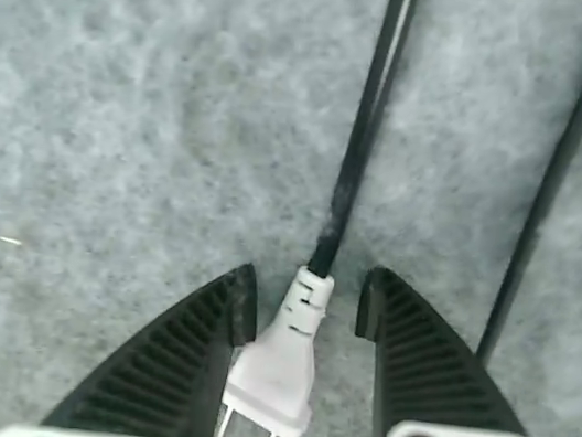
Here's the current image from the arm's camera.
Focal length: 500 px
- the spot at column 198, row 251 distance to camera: 12.0 cm.
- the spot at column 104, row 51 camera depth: 10.0 cm.
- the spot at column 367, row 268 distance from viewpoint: 12.4 cm.
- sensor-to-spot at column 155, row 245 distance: 11.9 cm.
